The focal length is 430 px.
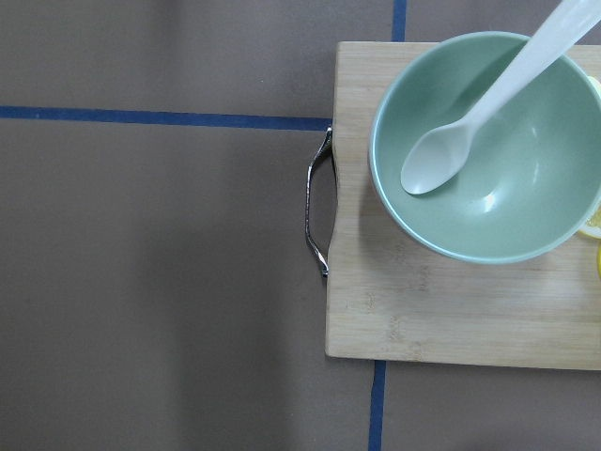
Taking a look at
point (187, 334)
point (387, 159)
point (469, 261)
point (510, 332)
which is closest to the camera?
point (469, 261)

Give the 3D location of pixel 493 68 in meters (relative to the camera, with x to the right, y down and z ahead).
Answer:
(0.123, -0.100, 0.279)

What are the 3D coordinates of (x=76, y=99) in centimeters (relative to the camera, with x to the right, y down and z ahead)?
(-18.4, -10.2, 35.5)

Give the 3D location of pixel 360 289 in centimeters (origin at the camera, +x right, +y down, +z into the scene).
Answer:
(4.4, 5.0, 32.9)

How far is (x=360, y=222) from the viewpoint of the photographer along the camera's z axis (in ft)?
1.077

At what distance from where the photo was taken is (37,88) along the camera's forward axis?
1.171ft

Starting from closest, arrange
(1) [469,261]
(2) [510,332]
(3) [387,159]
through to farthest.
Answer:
(1) [469,261], (3) [387,159], (2) [510,332]

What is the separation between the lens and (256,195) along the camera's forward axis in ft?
1.141

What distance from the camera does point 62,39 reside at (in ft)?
1.167

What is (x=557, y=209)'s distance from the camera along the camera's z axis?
268 mm

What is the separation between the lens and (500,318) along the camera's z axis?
326 mm

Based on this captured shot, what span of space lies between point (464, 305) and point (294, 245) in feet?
0.449

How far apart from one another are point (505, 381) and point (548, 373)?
3.3 centimetres

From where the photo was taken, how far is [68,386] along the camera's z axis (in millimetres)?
356

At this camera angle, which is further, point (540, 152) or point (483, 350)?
point (483, 350)

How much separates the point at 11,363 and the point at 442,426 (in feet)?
1.162

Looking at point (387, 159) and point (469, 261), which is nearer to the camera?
point (469, 261)

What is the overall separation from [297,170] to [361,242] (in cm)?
7.7

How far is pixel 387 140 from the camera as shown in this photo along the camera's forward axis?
281mm

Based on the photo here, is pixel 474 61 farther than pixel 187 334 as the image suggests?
No

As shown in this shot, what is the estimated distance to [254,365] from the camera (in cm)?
34.8

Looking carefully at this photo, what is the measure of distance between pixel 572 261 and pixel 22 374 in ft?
1.465

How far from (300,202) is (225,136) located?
80 mm
